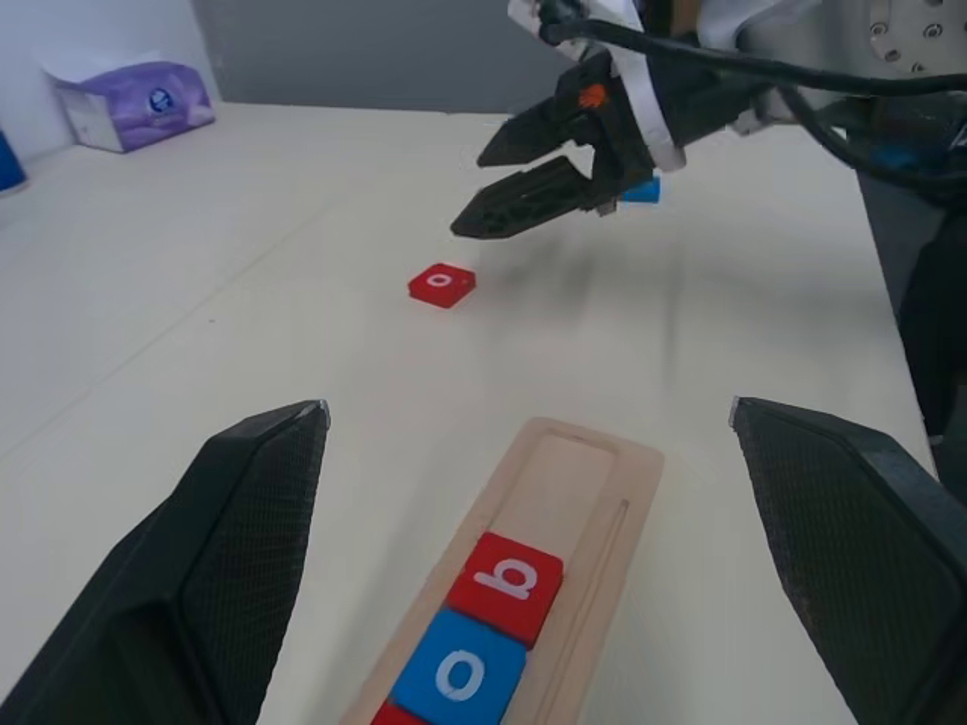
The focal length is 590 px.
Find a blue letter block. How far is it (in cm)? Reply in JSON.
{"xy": [464, 668], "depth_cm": 18.2}
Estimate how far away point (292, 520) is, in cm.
8.5
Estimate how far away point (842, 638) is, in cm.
7.3
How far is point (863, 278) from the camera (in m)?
0.36
